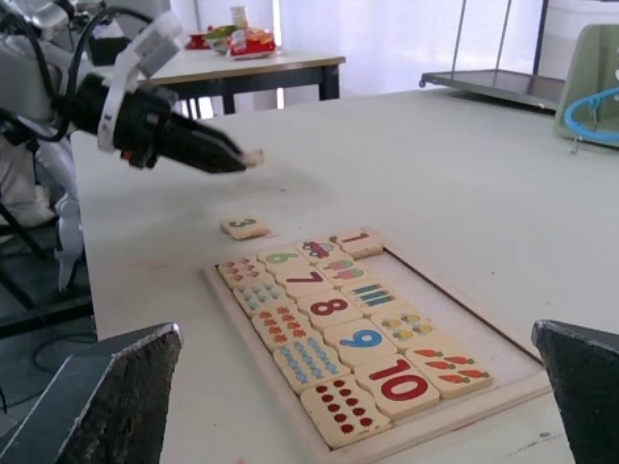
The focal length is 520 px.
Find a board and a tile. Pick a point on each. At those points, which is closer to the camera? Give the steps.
Board: pixel (505, 355), depth ≈ 25.1 cm
Tile: pixel (341, 408), depth ≈ 22.3 cm
Depths: 22.3 < 25.1
Closer: tile
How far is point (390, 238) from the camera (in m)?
0.379
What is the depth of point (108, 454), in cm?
6.9
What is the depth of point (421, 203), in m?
0.434
